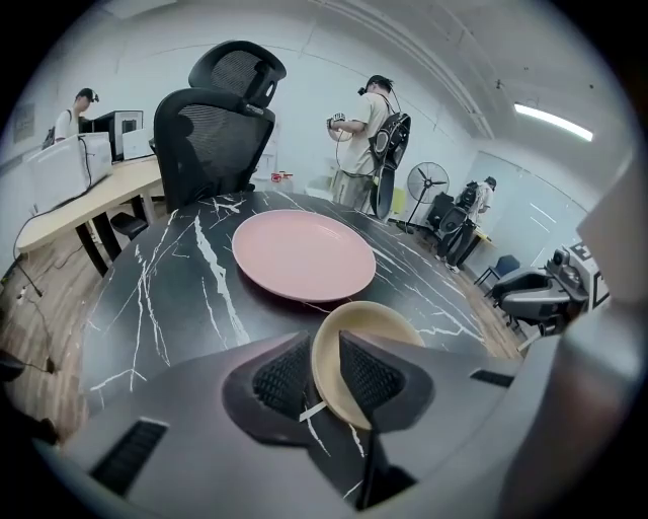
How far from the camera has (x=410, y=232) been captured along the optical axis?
2951mm

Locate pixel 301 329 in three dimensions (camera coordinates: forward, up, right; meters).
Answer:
(0.174, -0.086, -0.028)

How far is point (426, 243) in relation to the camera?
9.102ft

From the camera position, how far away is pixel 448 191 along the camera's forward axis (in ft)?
9.158

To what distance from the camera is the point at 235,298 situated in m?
0.179

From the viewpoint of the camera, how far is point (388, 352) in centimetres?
6.4

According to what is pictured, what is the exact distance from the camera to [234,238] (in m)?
0.214

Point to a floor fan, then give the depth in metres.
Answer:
(426, 187), 2.408 metres

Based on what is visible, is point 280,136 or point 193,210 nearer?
point 193,210

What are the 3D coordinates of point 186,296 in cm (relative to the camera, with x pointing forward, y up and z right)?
(15.6, -4.9, -17.8)

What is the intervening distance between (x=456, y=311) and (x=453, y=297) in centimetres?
5.1

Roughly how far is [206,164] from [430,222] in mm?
3898

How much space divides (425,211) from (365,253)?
12.064 feet

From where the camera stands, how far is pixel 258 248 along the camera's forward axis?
24.5cm

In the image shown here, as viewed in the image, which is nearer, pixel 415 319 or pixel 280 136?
pixel 415 319

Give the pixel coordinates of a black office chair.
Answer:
[219,110]

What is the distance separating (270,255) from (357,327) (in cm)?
17.4

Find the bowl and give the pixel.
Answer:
(370,329)

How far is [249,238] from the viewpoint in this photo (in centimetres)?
24.5

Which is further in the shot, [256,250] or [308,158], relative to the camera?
[308,158]
